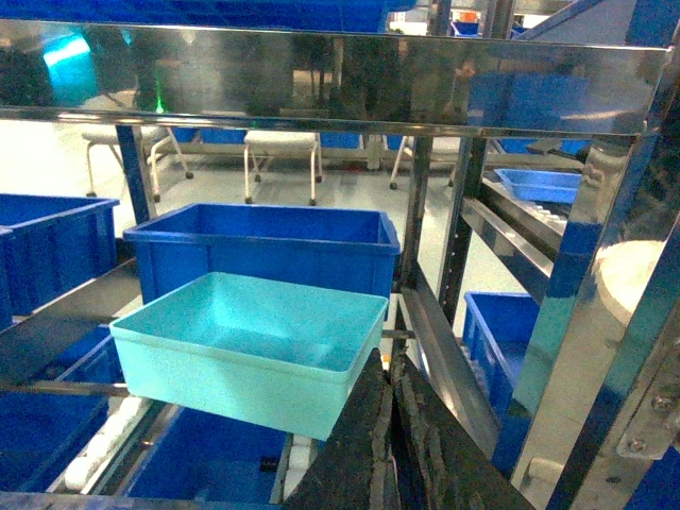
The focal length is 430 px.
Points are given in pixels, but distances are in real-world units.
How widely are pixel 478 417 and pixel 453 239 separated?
0.578 meters

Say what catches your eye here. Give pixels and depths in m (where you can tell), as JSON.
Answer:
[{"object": "blue bin", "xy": [245, 330], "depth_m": 0.767}, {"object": "steel crossbar", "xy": [320, 74]}]

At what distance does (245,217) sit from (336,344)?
514mm

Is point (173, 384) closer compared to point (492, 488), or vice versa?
point (492, 488)

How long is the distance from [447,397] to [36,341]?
655mm

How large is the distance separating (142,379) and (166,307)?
125mm

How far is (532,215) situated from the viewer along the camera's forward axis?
706mm

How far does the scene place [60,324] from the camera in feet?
2.442

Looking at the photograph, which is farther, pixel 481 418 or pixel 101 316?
pixel 101 316

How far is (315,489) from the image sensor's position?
0.201ft

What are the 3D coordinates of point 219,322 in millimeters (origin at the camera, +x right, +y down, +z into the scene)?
(-236, 107, 778)

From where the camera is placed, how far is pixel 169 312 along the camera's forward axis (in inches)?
25.83

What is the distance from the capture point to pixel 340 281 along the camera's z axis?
0.783 m

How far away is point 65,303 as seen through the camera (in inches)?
29.88

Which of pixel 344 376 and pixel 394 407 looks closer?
pixel 394 407

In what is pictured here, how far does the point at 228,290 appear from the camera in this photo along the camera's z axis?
75.7 centimetres

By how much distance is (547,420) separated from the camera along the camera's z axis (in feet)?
1.008

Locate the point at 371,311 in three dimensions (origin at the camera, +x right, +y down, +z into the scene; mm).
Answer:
(36, 79, 704)
